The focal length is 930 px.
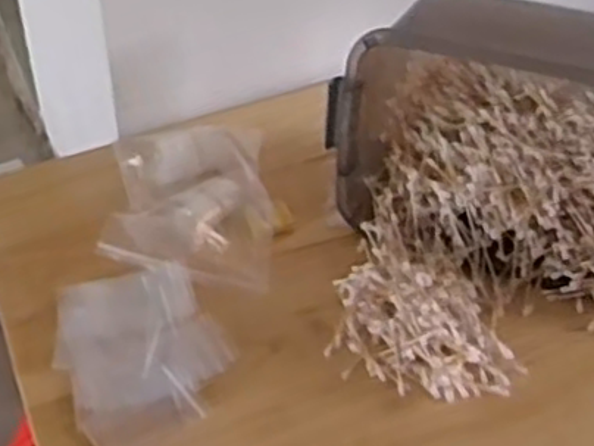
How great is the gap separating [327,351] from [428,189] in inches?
8.94

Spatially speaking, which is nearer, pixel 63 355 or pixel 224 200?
pixel 63 355

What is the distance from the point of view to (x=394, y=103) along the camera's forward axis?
1.106m

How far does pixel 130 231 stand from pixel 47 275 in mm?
103

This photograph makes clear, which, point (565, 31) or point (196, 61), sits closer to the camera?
point (565, 31)

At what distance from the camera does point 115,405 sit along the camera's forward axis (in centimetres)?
89.2

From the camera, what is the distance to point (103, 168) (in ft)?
3.679

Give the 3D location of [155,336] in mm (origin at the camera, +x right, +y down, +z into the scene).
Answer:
(-142, 112, 942)

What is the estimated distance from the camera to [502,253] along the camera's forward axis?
1.022 meters

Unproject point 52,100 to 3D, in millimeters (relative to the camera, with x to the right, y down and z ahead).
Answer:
(-515, -258, 1930)

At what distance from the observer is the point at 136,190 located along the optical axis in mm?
1107

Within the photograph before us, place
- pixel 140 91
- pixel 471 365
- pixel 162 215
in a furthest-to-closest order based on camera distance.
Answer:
pixel 140 91 > pixel 162 215 > pixel 471 365

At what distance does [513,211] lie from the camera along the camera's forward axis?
101.1cm

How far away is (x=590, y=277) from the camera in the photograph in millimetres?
979

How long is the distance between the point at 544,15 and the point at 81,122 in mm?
1095

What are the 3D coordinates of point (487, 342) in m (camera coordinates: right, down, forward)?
(0.187, 0.115, 0.931)

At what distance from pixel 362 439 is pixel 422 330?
0.394 ft

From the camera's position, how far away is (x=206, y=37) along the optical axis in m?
1.169

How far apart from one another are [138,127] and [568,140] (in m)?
0.528

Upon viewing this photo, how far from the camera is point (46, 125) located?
78.35 inches

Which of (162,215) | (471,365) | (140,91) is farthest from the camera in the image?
(140,91)

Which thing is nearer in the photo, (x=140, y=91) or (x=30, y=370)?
(x=30, y=370)

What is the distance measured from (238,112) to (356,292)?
38.3 cm
